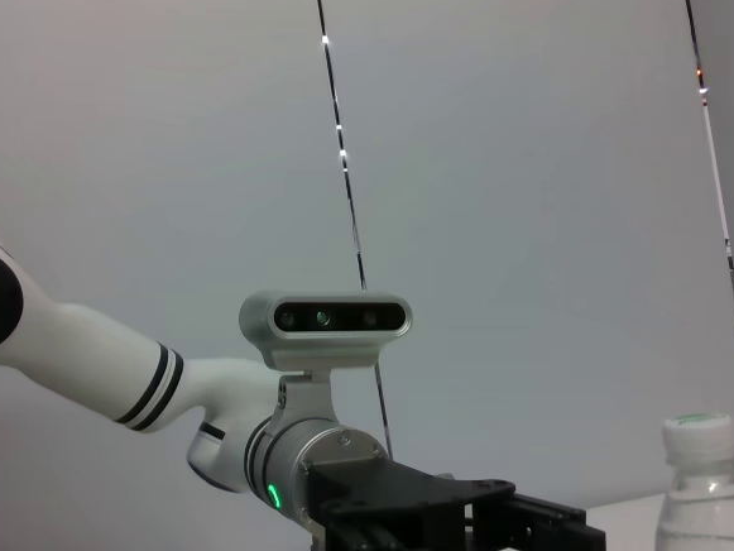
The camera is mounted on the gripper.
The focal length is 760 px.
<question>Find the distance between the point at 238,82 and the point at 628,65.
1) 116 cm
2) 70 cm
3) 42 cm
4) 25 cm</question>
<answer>3</answer>
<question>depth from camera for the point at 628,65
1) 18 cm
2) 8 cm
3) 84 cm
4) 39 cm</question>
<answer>3</answer>
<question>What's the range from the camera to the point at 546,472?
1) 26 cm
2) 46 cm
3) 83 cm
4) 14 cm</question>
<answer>3</answer>
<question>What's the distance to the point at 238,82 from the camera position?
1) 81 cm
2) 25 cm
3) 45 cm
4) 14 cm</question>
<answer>1</answer>
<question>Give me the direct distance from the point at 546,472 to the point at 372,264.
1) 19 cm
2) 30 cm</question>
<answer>2</answer>
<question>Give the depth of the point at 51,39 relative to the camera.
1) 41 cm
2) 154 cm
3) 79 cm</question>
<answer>3</answer>
